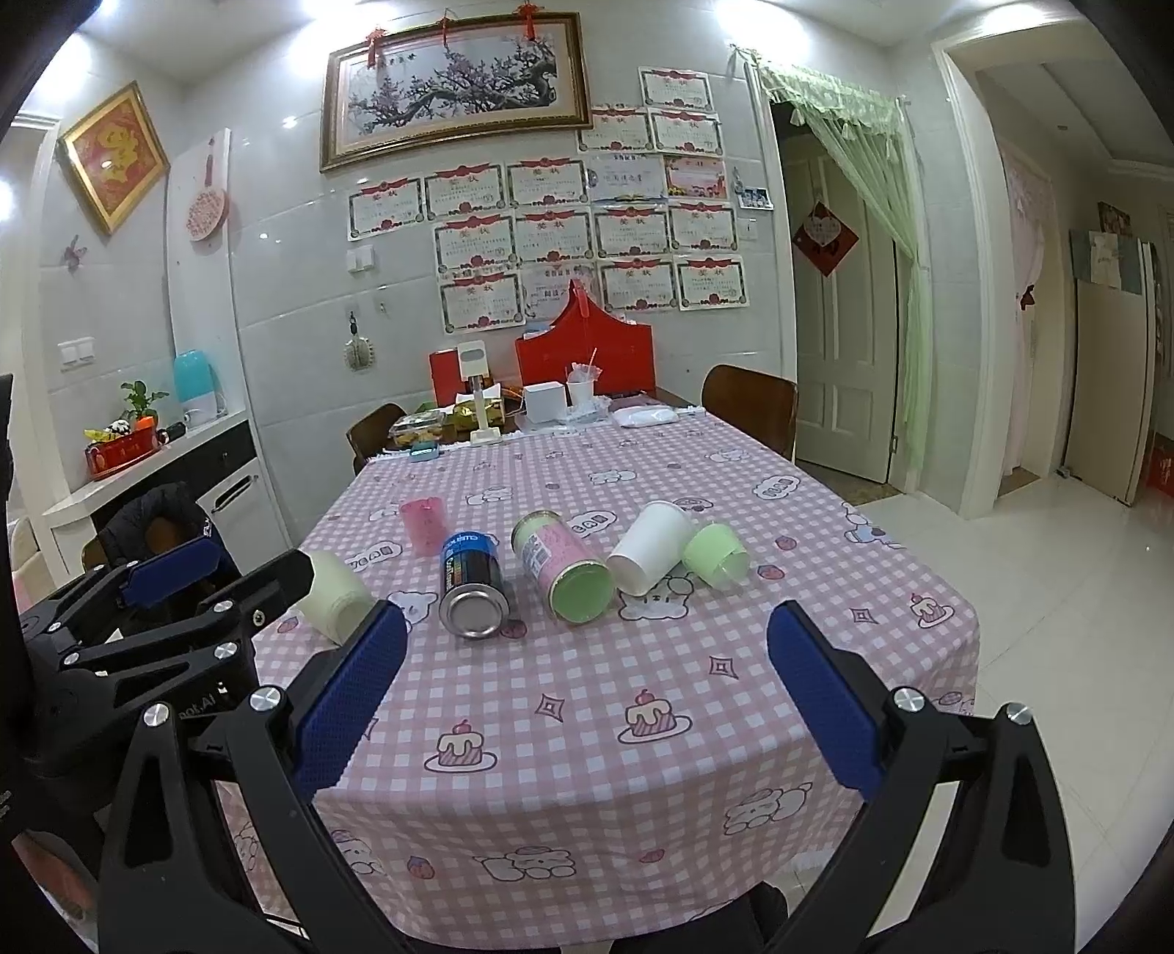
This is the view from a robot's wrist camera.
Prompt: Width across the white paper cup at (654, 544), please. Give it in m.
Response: 0.06

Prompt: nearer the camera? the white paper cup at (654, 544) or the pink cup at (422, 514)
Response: white paper cup

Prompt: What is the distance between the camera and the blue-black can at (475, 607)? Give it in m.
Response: 0.39

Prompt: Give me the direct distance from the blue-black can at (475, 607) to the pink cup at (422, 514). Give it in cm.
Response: 20

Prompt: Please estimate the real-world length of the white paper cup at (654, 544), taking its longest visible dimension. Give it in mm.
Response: 106

